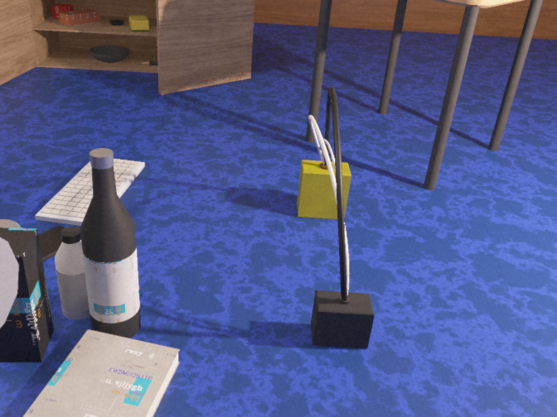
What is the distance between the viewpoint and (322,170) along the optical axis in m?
1.17

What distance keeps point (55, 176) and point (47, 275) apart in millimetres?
398

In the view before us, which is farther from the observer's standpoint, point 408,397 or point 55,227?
point 55,227

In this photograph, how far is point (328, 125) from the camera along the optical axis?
3.656 ft

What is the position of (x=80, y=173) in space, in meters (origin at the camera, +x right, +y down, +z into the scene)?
(-0.463, -0.083, 1.278)

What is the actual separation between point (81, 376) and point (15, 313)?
4.93 inches

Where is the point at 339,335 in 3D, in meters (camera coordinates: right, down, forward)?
(0.094, 0.196, 0.857)

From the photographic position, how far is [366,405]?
77.7 centimetres

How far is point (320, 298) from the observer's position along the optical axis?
0.86 meters

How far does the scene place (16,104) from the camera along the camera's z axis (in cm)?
168.0

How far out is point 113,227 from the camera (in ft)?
2.45

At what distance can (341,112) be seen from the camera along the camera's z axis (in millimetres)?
1829

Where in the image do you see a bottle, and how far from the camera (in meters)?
(109, 254), 0.757 meters

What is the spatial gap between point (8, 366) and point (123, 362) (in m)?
0.17

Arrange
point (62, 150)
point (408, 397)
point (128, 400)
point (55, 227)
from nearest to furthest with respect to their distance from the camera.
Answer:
1. point (128, 400)
2. point (408, 397)
3. point (55, 227)
4. point (62, 150)

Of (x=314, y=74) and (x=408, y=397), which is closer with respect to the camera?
(x=408, y=397)

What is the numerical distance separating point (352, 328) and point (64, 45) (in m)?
1.95

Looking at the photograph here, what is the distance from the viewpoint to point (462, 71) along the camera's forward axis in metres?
1.24
